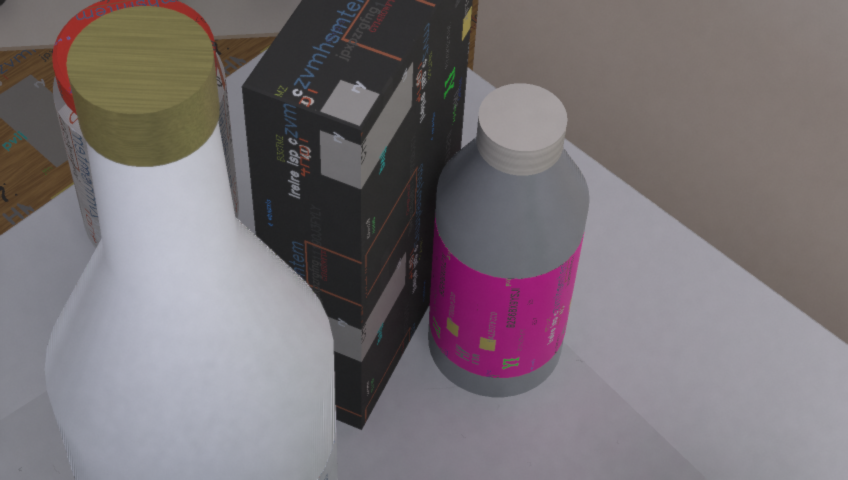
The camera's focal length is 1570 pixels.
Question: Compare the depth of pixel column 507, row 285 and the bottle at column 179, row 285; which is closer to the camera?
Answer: The bottle at column 179, row 285

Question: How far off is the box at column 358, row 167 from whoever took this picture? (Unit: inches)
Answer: 19.0 inches

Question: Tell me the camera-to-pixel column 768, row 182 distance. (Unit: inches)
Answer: 31.4 inches

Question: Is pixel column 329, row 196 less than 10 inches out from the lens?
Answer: No

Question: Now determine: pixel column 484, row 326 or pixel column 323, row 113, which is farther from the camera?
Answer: Pixel column 484, row 326

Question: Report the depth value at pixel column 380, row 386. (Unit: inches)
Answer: 24.4 inches

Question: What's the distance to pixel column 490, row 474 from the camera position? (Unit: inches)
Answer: 23.9 inches

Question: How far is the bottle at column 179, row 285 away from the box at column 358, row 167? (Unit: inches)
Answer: 5.1 inches

